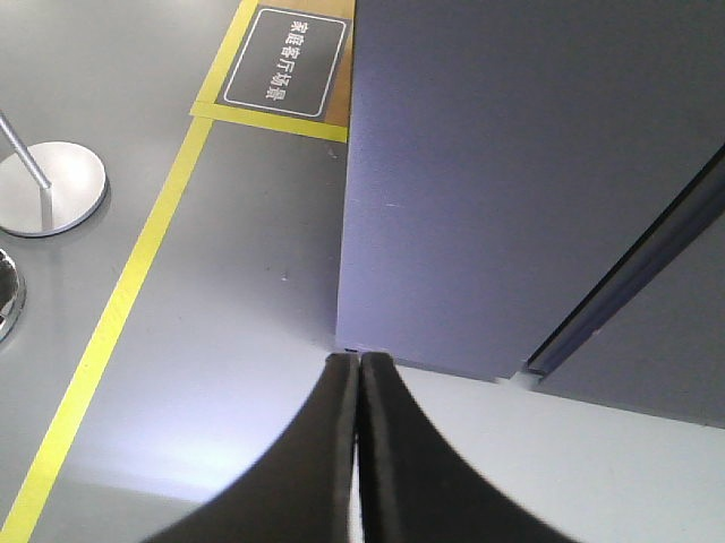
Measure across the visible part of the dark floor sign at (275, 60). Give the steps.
True size ≈ 29.1 cm
Edge pixels: (238, 53), (334, 72)
Size in the image = √((334 - 238)² + (72 - 53)²) = 98 px
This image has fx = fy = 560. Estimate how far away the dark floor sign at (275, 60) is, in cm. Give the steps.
Distance from the camera = focal length · true size / size in the image = 560 · 29.1 / 98 = 166.3 cm
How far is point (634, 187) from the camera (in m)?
0.610
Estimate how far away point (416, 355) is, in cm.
111.1
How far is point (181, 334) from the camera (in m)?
1.194
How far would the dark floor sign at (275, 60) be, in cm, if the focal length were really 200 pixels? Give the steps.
Distance from the camera = focal length · true size / size in the image = 200 · 29.1 / 98 = 59.4 cm
